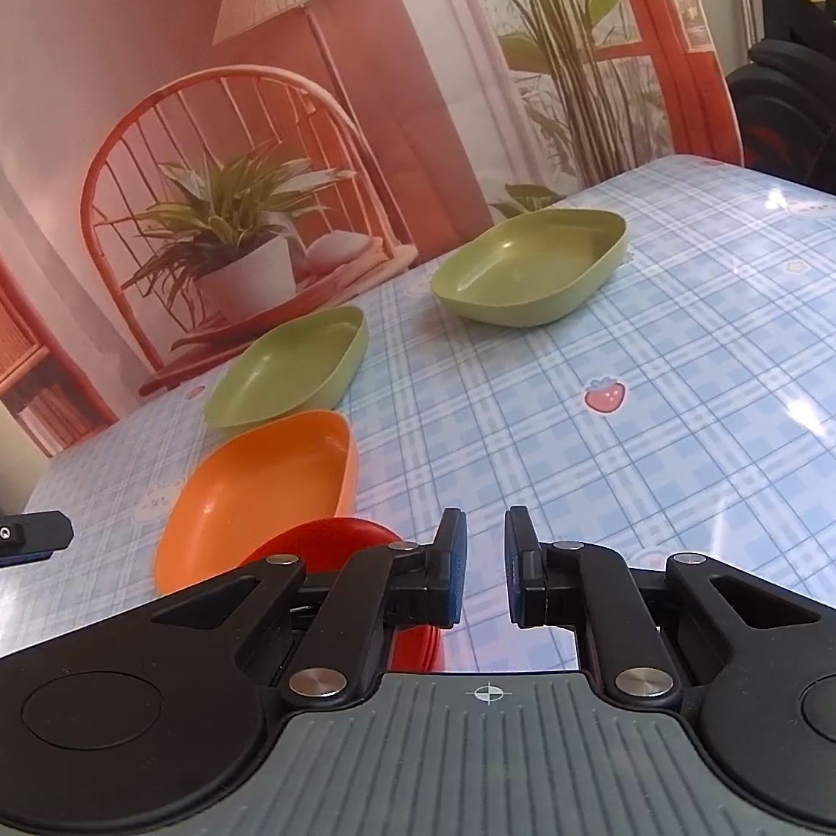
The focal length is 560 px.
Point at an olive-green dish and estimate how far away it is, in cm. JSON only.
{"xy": [534, 267], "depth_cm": 46.0}
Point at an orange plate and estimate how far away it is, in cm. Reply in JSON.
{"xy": [291, 472], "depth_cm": 36.2}
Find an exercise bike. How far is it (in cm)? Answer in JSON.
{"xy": [827, 120], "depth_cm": 59.7}
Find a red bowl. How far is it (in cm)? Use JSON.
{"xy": [328, 543], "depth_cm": 21.7}
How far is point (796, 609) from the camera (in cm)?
6.7
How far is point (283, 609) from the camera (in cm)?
7.6
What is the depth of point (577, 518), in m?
0.264
